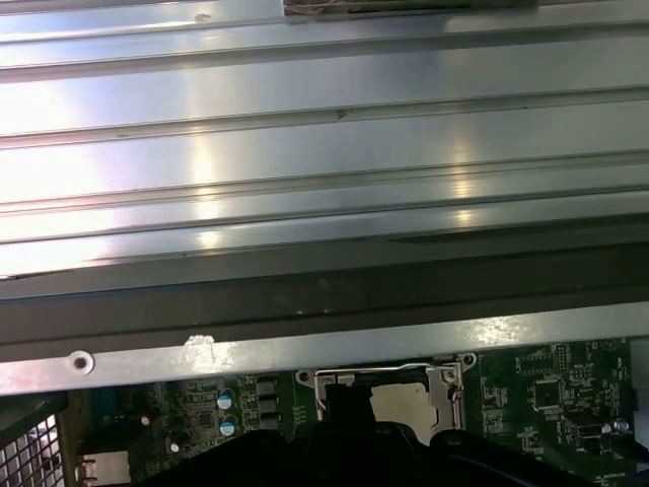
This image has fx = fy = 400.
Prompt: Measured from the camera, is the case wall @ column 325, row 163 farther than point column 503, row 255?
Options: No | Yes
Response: Yes

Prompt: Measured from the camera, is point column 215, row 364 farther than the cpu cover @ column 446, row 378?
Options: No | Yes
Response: No

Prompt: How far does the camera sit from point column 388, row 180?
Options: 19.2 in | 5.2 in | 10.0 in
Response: 10.0 in

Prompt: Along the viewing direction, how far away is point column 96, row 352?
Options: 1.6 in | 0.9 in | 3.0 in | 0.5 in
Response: 3.0 in

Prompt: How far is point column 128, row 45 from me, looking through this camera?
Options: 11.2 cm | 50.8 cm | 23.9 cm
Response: 23.9 cm

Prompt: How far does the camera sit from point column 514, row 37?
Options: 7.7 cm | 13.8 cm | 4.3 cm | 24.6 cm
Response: 24.6 cm

